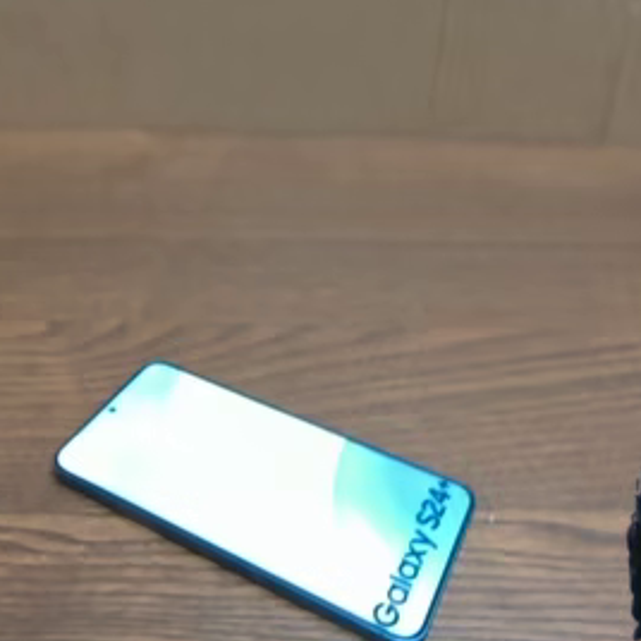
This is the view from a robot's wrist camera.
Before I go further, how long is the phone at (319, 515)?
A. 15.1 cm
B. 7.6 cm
A
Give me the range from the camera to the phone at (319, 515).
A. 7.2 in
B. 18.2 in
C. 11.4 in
C
